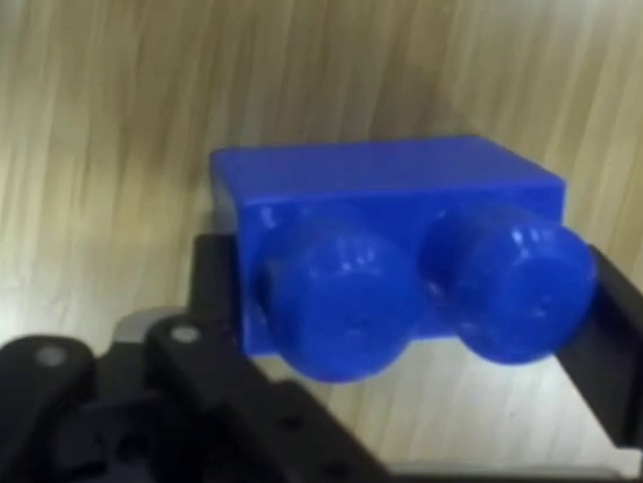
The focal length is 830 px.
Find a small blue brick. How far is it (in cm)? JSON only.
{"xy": [405, 244], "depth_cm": 15.3}
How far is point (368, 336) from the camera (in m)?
0.138
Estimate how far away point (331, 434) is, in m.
0.093
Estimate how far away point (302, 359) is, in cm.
13.8
